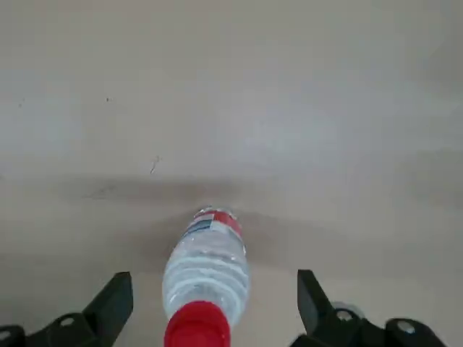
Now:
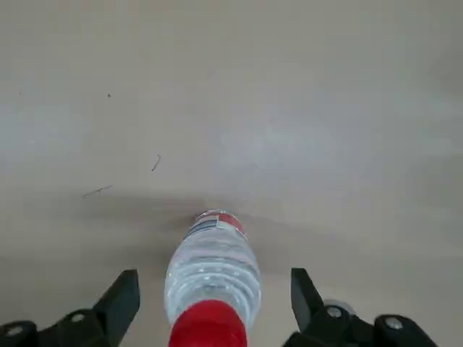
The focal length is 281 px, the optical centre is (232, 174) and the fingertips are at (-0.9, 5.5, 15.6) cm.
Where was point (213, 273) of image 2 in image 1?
[205, 274]
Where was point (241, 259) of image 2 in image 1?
[232, 261]
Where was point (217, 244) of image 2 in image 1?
[209, 247]
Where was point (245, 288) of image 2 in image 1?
[235, 289]
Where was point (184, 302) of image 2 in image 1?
[179, 299]
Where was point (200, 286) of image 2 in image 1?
[194, 285]
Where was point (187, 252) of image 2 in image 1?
[182, 254]
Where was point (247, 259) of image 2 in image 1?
[237, 262]
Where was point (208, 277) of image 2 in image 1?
[202, 276]
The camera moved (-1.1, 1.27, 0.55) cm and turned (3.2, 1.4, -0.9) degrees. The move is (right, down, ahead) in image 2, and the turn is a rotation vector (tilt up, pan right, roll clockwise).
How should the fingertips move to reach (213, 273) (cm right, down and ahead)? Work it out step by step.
Match in image 1: (205, 274)
Lens distortion: small
With the camera's turn undone = (205, 274) rotated by (-3.2, -1.4, 0.9) degrees = (196, 292)
Shift in y = 292 - 273 = 19 px
Pixels from centre = 292 - 174 = 118 px
Depth = (focal length * move down - pixels from centre * move ahead) / shift = (281 * 1.27 - 118 * 0.55) / 19 = (356.87 - 64.9) / 19 = 291.97 / 19 = 15.4 cm
Right of the camera = (x - centre x) * depth / focal length = (213 - 232) * 15.4 / 281 = -1.0 cm
Down from the camera = (y - centre y) * depth / focal length = (273 - 174) * 15.4 / 281 = 5.4 cm
Offset = (right, down, depth) - fingertips = (-1.0, 5.4, 15.4) - (-0.9, 5.5, 15.6) = (-0.1, -0.1, -0.2) cm
Between the fingers? yes
